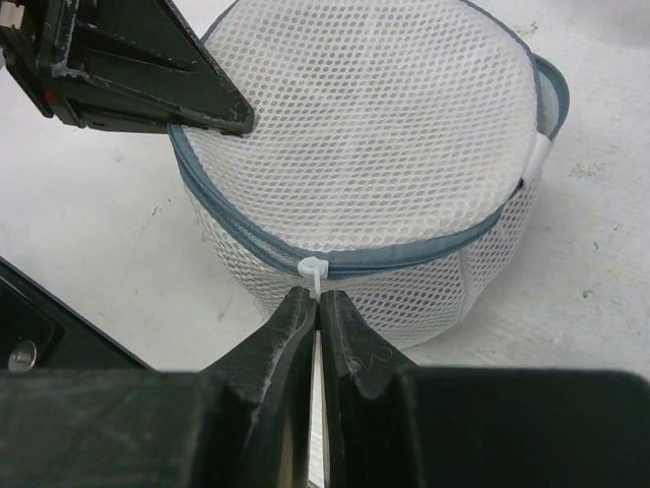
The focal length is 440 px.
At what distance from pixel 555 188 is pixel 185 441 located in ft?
0.994

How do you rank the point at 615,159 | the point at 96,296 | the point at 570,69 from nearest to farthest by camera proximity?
1. the point at 615,159
2. the point at 570,69
3. the point at 96,296

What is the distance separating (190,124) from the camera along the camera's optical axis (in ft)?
0.640

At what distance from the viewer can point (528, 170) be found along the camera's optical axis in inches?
6.89

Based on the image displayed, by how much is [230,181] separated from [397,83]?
0.087 meters

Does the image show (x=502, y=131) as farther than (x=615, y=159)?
No

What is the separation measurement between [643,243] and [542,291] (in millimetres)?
64

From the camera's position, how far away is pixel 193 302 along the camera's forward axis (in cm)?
34.6

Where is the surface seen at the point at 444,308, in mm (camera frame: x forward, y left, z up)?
(192, -52, -28)

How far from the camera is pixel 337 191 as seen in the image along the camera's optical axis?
0.180m

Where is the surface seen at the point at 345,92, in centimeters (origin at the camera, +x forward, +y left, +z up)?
(20.0, -0.9, 6.9)

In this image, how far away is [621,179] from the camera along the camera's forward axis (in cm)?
27.4

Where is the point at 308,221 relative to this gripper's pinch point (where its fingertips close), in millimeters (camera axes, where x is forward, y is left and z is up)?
(25, 4, 27)

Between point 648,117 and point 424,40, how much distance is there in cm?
18.2

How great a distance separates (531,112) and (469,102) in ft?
0.084

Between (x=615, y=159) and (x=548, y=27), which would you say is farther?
(x=548, y=27)

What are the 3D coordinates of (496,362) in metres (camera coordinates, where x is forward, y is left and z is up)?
(0.261, -0.102, -0.070)

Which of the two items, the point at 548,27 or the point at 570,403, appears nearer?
the point at 570,403

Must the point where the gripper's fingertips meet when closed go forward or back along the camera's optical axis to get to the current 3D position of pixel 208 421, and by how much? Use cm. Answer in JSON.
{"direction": "back", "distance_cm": 11.1}

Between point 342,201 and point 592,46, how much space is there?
0.260m

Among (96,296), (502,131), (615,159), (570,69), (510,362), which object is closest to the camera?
(502,131)

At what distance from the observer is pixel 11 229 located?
0.448 meters

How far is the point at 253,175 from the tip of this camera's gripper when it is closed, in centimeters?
6.6

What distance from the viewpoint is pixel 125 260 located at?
38.3 cm

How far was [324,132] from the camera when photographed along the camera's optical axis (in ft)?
0.634

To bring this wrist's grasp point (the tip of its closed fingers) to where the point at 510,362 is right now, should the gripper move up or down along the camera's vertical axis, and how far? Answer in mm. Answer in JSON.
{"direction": "down", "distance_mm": 52}

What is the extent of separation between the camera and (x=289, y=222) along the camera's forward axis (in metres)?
0.174
